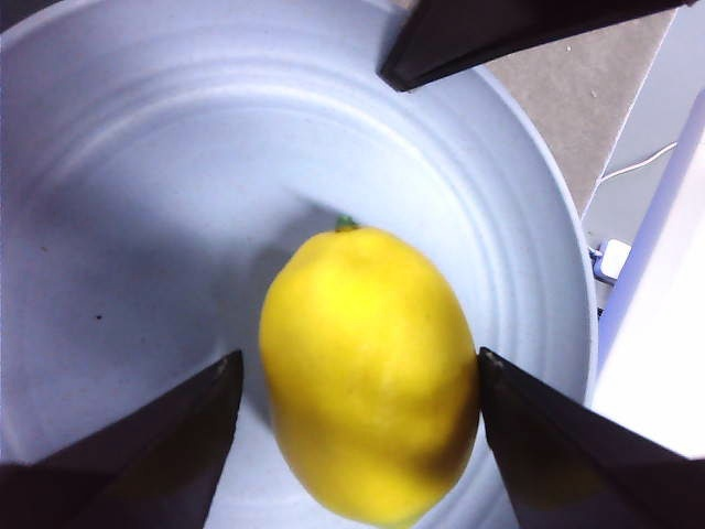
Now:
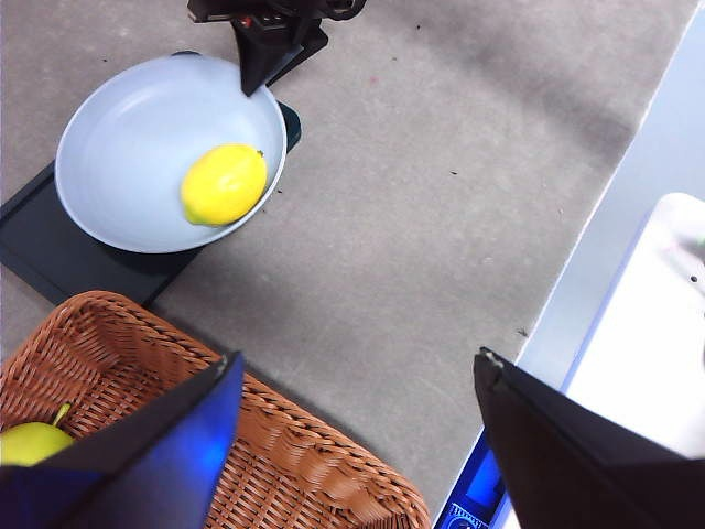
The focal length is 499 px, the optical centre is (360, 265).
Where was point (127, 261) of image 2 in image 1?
out of view
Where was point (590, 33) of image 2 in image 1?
out of view
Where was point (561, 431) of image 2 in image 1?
on the gripper
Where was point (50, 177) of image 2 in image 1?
out of view
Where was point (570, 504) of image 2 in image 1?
on the gripper
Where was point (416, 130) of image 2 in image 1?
out of view
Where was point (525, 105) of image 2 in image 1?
out of view
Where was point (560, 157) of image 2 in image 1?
out of view
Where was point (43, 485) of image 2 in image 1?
on the gripper
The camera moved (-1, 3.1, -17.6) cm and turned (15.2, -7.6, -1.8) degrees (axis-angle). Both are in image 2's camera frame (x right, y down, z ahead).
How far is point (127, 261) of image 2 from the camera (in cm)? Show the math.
In image 1: out of view, so can't triangulate
Estimated depth ~ 43.0 cm
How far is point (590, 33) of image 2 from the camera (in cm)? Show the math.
In image 1: out of view, so can't triangulate
Estimated depth ~ 55.6 cm
